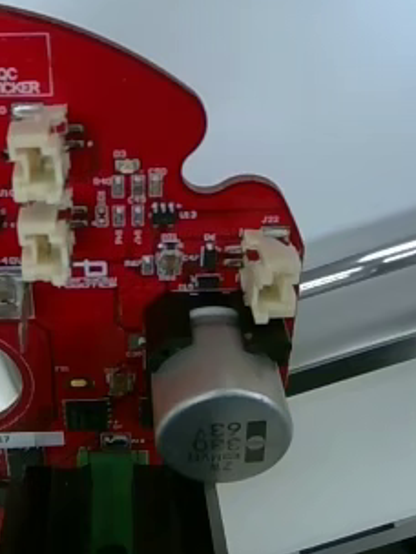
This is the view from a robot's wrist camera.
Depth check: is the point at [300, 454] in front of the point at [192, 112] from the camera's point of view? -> Nope
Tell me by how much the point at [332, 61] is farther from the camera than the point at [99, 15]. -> ~0.027 metres
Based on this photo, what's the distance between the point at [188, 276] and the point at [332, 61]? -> ~0.125 metres
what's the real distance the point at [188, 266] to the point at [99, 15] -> ~0.104 metres
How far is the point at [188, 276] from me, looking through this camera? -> ~0.102 metres
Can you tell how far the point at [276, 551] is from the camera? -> ~0.341 metres
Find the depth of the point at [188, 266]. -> ~0.102 metres
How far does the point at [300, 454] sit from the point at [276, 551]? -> ~0.060 metres
